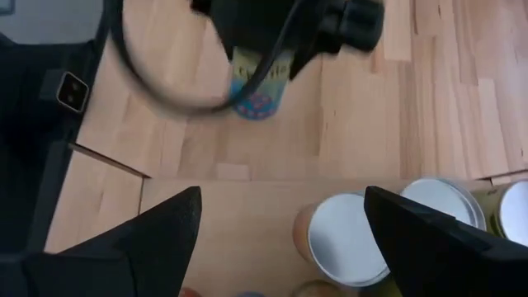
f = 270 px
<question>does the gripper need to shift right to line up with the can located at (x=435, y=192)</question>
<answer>Yes</answer>
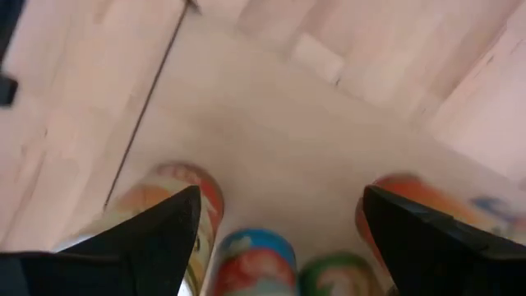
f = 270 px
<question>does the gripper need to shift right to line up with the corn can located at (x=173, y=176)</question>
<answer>No</answer>
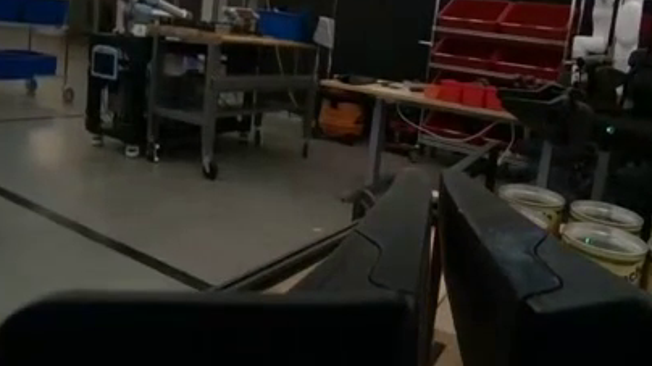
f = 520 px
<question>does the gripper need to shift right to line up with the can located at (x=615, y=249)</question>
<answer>Yes</answer>
